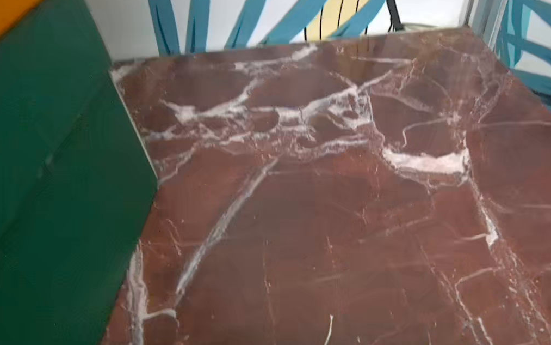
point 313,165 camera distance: 27cm
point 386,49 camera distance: 38cm
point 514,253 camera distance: 20cm
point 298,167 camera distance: 27cm
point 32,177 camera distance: 16cm
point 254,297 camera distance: 20cm
